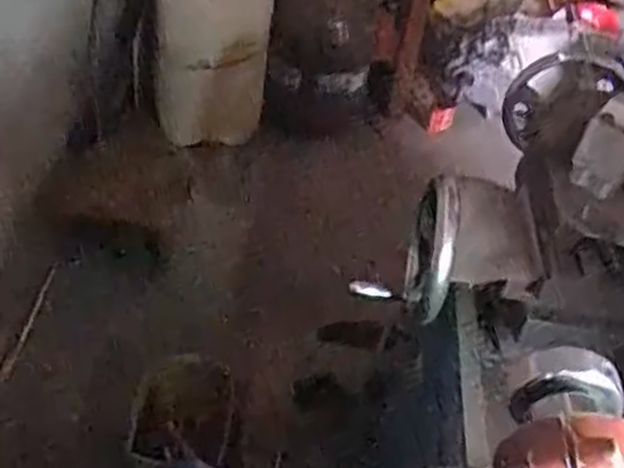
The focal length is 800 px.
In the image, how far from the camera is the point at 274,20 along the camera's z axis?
1.928 metres

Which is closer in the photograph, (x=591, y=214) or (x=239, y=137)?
(x=591, y=214)

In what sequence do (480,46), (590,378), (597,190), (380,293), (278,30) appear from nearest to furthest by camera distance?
(590,378) < (597,190) < (380,293) < (278,30) < (480,46)

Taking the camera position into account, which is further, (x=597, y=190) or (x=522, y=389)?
(x=597, y=190)

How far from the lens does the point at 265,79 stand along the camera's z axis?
2.016 metres

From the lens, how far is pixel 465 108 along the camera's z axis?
2181 millimetres

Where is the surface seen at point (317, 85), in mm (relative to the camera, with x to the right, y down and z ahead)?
(15, -384, 2051)

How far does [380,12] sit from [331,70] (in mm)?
189

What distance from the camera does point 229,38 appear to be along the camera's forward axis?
6.192ft

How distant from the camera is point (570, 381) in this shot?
0.430 metres

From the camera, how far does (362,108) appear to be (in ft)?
6.931

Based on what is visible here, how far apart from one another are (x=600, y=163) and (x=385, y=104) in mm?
1499

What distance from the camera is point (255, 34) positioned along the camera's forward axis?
191.0 centimetres

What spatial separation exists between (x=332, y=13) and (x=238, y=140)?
0.410m

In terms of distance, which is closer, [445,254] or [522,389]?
[522,389]

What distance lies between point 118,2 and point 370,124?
92.3 centimetres

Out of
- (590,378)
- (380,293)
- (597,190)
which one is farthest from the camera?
(380,293)

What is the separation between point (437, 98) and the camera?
215.2 cm

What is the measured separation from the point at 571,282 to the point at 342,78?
4.743 ft

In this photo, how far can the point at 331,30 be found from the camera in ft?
6.460

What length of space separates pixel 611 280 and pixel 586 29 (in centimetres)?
166.7

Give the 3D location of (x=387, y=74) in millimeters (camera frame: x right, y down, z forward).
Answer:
(197, -415, 2075)

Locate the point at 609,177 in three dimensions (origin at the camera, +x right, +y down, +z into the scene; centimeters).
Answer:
(23.9, -4.5, 65.0)
